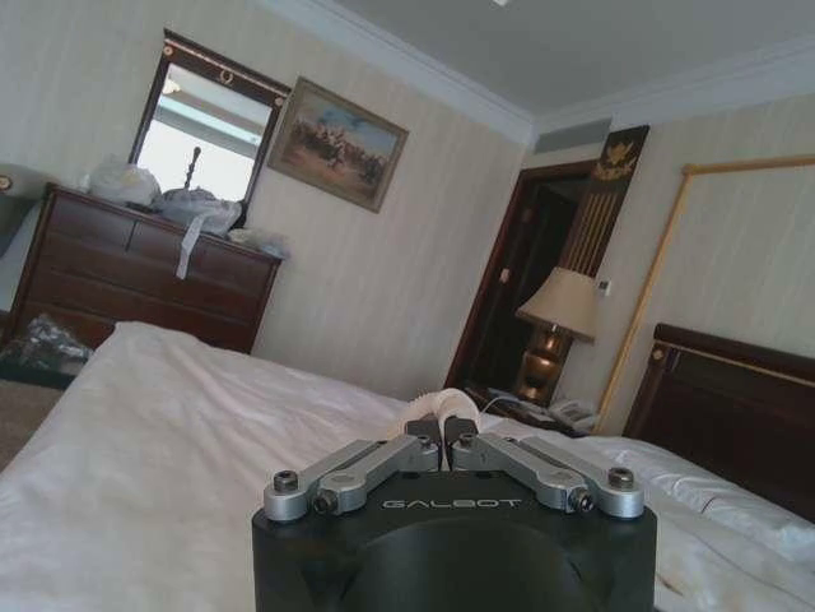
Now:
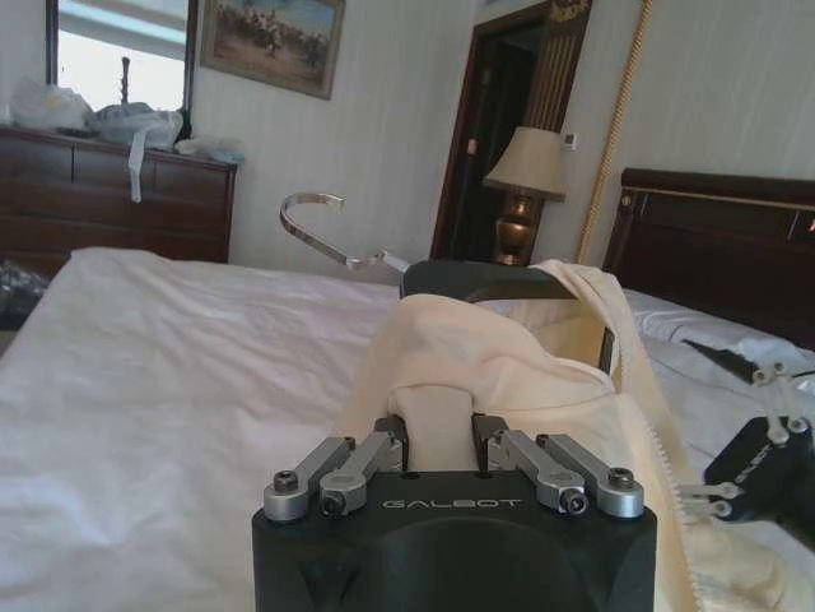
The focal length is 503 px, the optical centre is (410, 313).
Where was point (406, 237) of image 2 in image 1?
[427, 352]
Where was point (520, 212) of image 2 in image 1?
[548, 347]
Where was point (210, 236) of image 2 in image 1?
[241, 321]
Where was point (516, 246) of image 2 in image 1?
[540, 380]
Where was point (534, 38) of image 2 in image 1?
[576, 189]
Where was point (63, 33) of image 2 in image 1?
[155, 123]
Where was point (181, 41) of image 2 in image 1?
[256, 143]
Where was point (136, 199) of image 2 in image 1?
[181, 276]
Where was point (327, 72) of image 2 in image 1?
[381, 189]
